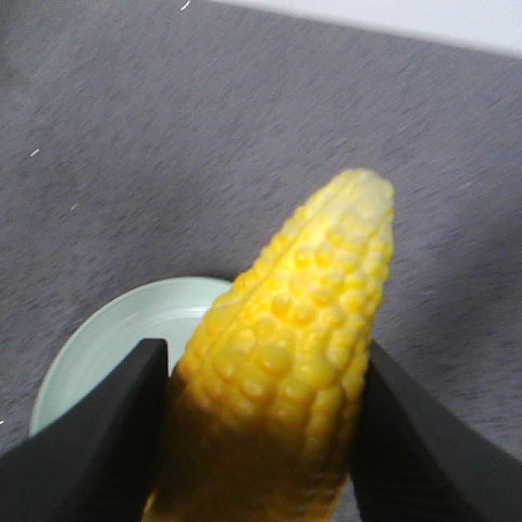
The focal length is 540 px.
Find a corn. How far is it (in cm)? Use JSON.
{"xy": [265, 385], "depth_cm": 9.2}
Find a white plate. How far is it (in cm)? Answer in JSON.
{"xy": [166, 309], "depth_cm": 39.8}
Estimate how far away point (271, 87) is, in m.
0.50
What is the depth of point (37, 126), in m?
0.53
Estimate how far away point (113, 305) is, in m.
0.40
